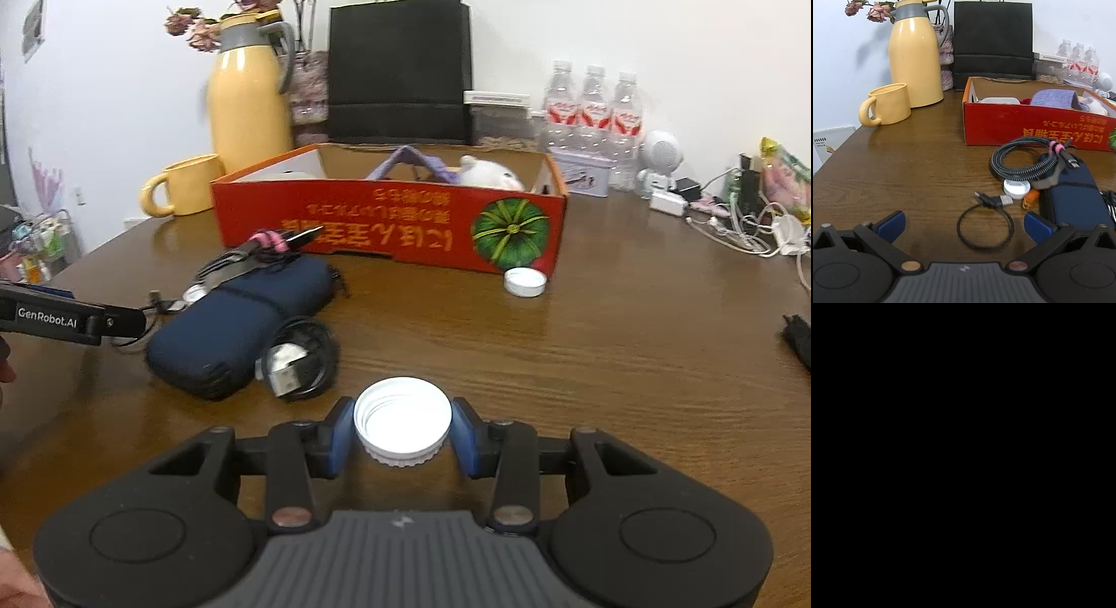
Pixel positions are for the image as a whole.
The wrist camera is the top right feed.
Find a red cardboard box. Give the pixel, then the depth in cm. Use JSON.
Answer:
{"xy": [1039, 126], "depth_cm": 25.4}

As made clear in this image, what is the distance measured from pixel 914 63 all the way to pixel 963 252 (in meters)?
0.42

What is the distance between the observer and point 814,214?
0.555 feet

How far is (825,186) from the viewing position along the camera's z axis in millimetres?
217

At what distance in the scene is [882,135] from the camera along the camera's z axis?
344 mm

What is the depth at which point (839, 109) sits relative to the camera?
76.7 cm

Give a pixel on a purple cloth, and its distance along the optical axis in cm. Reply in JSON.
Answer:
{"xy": [1053, 98], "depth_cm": 29.6}

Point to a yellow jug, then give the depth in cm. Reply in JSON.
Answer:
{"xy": [915, 58], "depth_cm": 39.9}

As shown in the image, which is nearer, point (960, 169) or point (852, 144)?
point (960, 169)

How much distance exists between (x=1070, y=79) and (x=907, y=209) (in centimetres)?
70.4

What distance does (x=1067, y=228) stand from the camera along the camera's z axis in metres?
0.08

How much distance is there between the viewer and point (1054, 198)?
156mm

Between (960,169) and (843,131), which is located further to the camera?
(843,131)

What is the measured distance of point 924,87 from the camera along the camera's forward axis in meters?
0.44

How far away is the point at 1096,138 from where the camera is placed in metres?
0.25

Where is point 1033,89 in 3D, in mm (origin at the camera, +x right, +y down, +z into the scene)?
(178, -166, 434)

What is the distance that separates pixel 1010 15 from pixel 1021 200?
0.56 meters

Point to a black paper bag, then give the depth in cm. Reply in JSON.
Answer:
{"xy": [993, 41], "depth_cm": 50.1}

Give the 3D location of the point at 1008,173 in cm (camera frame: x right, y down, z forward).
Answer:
(5.0, 2.4, 20.0)

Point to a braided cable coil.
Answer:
(1026, 159)

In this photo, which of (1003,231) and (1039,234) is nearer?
(1039,234)

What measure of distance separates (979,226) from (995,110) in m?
0.15
